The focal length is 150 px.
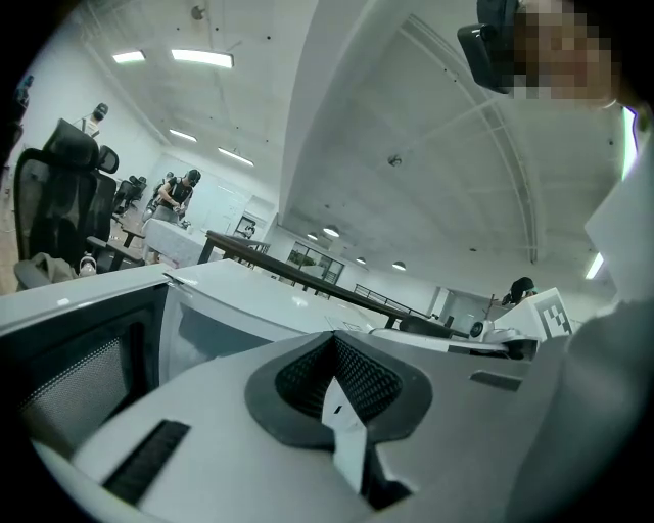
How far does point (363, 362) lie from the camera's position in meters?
0.079

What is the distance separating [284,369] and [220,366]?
0.029 m

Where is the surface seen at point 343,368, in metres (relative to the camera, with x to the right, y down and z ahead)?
(0.011, 0.076, 0.095)

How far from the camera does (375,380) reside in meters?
0.069

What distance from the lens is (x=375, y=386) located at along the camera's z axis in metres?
0.068

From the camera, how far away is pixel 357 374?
0.272 feet

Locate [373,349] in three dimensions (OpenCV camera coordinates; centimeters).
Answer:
(2.6, 5.1, 7.9)

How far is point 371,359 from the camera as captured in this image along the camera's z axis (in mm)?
74

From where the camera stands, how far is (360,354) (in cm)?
8.2

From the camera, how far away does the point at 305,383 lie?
75 millimetres

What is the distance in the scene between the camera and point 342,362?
0.096m

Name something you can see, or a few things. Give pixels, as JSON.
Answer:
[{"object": "microwave", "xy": [241, 306]}]
